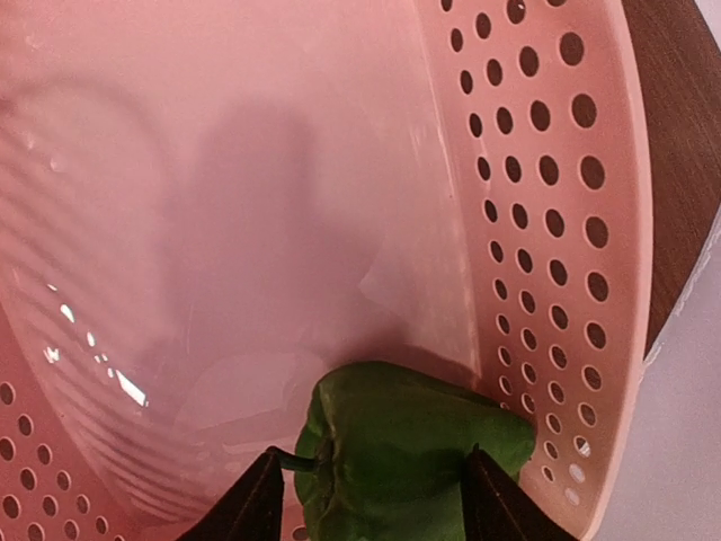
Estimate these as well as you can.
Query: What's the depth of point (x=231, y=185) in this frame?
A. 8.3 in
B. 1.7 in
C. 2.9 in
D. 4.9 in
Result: D
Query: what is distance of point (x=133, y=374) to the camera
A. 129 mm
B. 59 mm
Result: A
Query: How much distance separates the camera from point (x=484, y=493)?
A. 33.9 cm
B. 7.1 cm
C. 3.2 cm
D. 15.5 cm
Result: B
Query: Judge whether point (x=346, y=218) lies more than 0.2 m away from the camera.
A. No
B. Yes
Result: A
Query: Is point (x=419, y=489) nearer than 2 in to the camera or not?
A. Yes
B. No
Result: B
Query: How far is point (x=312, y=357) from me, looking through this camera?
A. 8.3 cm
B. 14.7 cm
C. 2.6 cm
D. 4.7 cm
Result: B
